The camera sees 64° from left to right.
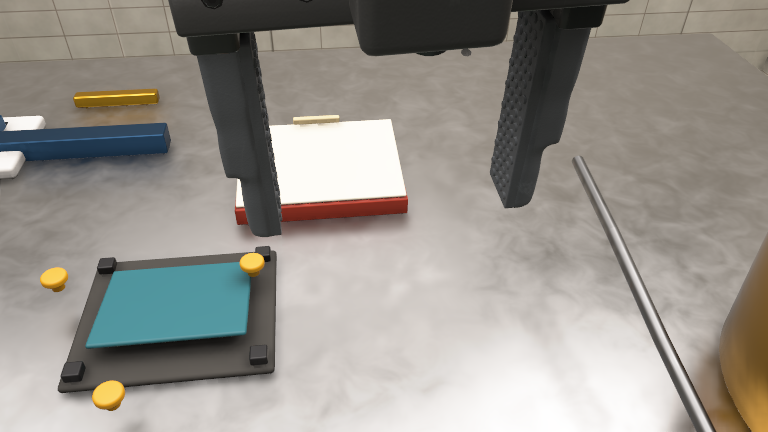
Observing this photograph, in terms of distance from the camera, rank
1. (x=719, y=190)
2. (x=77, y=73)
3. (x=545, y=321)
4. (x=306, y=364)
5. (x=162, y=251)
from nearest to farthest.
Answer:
(x=306, y=364)
(x=545, y=321)
(x=162, y=251)
(x=719, y=190)
(x=77, y=73)

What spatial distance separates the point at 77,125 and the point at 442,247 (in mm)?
843

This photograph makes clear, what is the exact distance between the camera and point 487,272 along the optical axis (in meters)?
0.984

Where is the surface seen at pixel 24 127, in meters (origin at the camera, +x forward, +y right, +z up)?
(1.256, -0.734, 0.181)

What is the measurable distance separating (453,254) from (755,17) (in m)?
2.821

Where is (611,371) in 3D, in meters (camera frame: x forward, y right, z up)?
(0.839, 0.310, -0.212)

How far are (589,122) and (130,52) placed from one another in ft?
7.125

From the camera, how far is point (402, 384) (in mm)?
819

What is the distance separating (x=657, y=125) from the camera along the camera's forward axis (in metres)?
1.341

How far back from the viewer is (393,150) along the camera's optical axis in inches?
45.34

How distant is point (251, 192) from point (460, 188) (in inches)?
38.55

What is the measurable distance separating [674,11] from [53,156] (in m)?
2.808

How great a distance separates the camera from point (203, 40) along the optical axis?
0.506 ft

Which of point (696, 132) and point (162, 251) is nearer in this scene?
point (162, 251)

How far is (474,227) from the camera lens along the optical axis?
1070 millimetres

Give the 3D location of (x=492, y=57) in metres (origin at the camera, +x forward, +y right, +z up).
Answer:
(1.595, 0.281, 0.411)

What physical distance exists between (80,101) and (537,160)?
1.379 meters

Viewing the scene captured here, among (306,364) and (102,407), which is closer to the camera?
(102,407)

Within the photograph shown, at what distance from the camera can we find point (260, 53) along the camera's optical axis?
1.599 m

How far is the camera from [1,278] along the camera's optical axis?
3.159ft

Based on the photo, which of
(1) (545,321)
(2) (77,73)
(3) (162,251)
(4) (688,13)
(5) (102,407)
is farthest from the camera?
(4) (688,13)

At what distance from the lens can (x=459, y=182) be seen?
3.843ft
